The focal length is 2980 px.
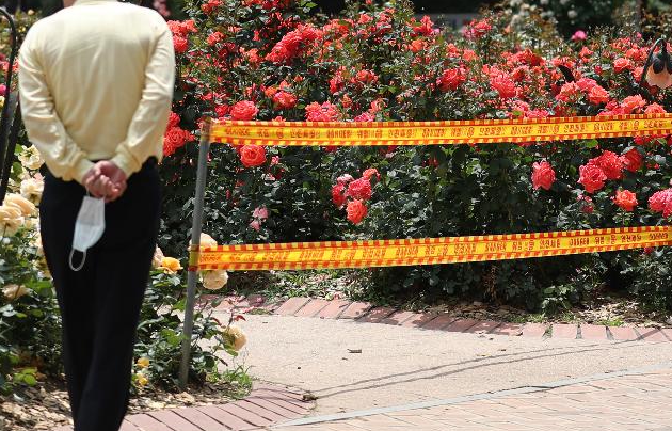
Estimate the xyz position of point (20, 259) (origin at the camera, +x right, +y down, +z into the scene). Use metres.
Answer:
(-1.24, 0.17, 11.75)

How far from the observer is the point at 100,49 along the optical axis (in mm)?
9347

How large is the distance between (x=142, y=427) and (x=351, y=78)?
839cm

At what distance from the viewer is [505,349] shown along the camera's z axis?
14.9 m

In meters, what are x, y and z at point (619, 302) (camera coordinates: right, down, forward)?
(1.62, 0.50, 17.09)

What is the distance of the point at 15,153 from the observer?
50.2 feet

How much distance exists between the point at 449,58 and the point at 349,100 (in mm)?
1478

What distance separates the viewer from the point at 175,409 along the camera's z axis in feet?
38.8

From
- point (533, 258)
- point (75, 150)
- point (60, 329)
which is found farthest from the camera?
point (533, 258)

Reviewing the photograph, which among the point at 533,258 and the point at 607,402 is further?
the point at 533,258

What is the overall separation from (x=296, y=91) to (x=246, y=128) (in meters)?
6.45

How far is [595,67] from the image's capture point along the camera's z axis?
18.8 metres

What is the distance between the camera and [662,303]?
16.7 meters

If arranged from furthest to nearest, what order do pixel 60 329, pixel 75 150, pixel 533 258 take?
pixel 533 258
pixel 60 329
pixel 75 150

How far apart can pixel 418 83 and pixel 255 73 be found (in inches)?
96.8

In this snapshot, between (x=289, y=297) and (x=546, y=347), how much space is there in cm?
268

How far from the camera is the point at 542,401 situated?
1272 cm

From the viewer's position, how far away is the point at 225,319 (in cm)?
1593

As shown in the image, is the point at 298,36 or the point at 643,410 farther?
the point at 298,36

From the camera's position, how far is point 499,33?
82.1 feet

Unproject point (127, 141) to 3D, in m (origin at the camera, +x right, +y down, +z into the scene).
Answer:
(-0.64, -0.23, 9.23)

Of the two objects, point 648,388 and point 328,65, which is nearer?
point 648,388

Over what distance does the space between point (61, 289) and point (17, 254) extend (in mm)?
2262
